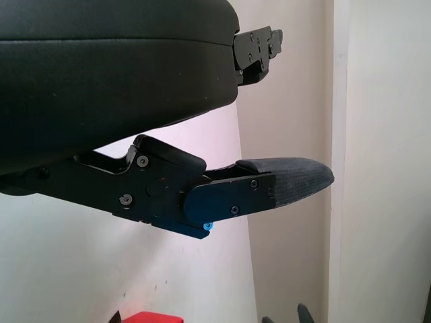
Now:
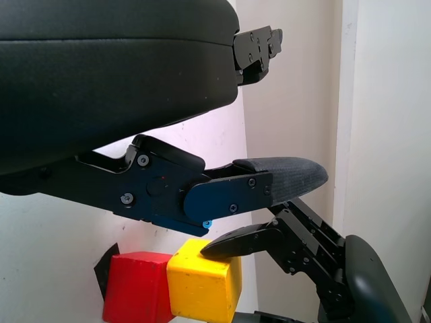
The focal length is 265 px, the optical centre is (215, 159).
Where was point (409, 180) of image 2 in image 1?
[405, 199]
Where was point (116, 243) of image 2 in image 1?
[118, 310]
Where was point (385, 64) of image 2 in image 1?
[377, 90]
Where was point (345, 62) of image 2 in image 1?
[337, 95]
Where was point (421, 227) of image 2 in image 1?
[419, 245]
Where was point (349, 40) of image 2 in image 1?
[340, 74]
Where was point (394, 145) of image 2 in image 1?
[389, 167]
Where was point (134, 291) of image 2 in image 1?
out of view
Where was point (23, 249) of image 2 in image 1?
out of view
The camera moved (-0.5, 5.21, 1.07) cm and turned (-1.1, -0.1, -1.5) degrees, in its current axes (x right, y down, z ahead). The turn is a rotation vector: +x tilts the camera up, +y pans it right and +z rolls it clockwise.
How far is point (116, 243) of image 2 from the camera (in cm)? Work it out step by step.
Match in image 1: (118, 310)
Lens distortion: small
With the camera's turn undone = (118, 310) rotated by (1.1, 0.1, 1.5) degrees = (116, 301)
Shift in y = 301 - 243 = 58 px
Pixels from centre = 301 - 159 = 142 px
Depth = (focal length * move down - pixels from centre * move ahead) / shift = (265 * 5.21 - 142 * 1.07) / 58 = (1380.65 - 151.94) / 58 = 1228.71 / 58 = 21.2 cm
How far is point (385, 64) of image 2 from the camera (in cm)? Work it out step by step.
Match in image 1: (377, 90)
Lens distortion: small
With the camera's turn undone = (377, 90) rotated by (1.1, 0.1, 1.5) degrees = (380, 89)
Shift in y = 89 - 64 = 25 px
Pixels from centre = 89 - 159 = -70 px
Depth = (focal length * move down - pixels from centre * move ahead) / shift = (265 * 5.21 - (-70) * 1.07) / 25 = (1380.65 - (-74.9)) / 25 = 1455.55 / 25 = 58.2 cm
